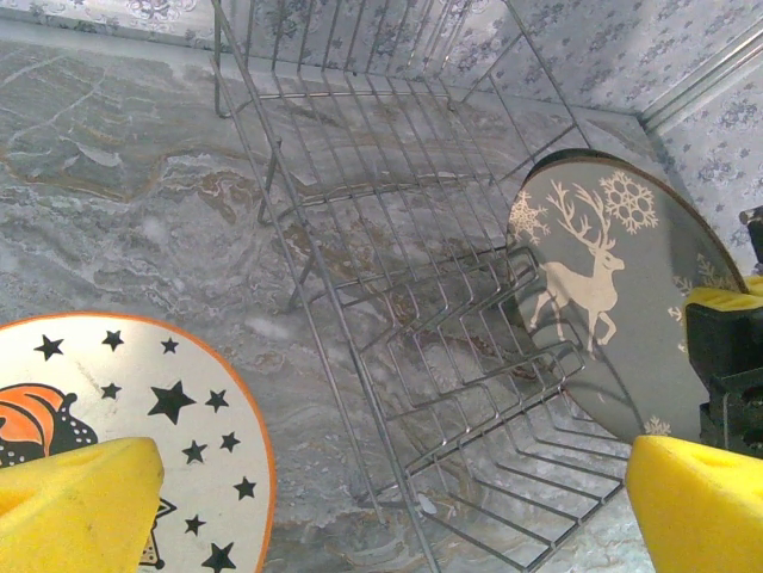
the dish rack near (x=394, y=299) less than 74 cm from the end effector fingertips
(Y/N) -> Y
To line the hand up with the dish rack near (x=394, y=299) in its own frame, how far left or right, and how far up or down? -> right by 0.1 cm, down by 11.7 cm
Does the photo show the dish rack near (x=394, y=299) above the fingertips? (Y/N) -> Y
